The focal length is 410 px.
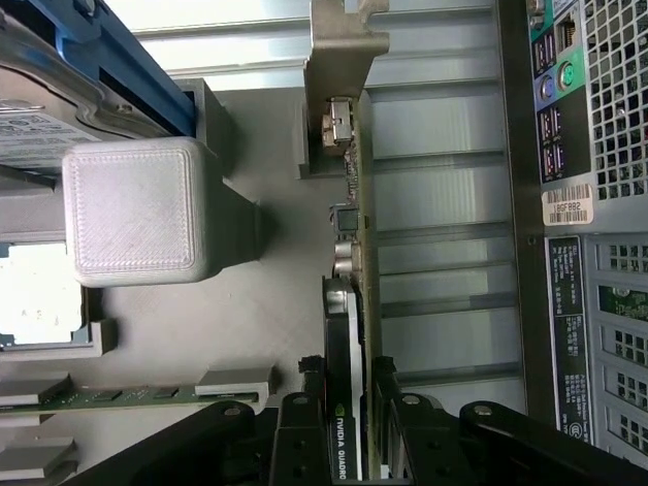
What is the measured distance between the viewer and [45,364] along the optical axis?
215mm

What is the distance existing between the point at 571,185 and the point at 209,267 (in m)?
0.174

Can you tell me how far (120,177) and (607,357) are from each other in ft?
0.740

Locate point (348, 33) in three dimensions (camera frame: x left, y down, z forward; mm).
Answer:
(-6, -51, 98)

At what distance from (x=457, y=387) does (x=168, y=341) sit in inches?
6.40

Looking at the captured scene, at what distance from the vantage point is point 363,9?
9.7 centimetres

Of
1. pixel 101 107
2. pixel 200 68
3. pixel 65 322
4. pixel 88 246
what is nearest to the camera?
pixel 88 246

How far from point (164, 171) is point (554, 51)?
0.632ft

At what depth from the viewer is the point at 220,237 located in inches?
3.64

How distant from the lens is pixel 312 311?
0.727 feet

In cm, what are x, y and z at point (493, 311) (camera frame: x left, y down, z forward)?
(-9.6, 3.8, 22.7)

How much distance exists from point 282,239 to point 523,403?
0.540 ft

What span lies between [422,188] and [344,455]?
5.66 inches

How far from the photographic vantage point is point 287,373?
22.1 cm

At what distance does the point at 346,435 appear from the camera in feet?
0.461

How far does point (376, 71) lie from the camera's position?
0.226 m

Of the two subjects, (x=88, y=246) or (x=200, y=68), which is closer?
(x=88, y=246)

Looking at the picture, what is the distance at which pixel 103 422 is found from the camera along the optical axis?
218mm

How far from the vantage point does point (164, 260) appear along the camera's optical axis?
78 mm

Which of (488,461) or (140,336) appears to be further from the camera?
(140,336)

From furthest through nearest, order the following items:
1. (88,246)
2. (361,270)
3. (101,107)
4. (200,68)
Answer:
(200,68) > (361,270) > (101,107) > (88,246)

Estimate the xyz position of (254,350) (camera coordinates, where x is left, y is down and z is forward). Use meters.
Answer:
(0.038, 0.058, 0.221)
